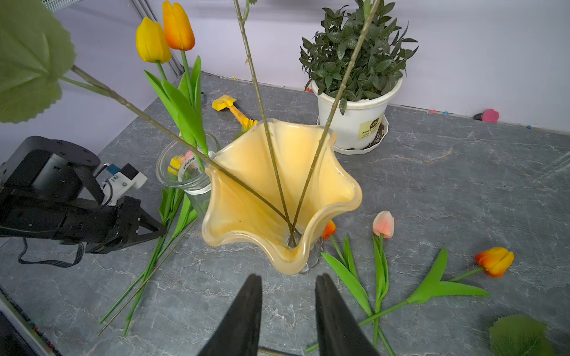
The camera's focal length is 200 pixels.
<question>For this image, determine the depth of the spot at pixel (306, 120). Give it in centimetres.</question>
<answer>Close to 54.4cm.</answer>
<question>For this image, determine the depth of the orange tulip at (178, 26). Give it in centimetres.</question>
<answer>Close to 22.5cm.</answer>
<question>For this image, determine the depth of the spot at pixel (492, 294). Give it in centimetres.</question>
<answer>Close to 29.8cm.</answer>
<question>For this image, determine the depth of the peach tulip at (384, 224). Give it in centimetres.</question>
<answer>Close to 34.2cm.</answer>
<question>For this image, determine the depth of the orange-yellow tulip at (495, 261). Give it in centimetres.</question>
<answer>Close to 29.2cm.</answer>
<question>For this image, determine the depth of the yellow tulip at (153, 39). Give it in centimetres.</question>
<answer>Close to 23.3cm.</answer>
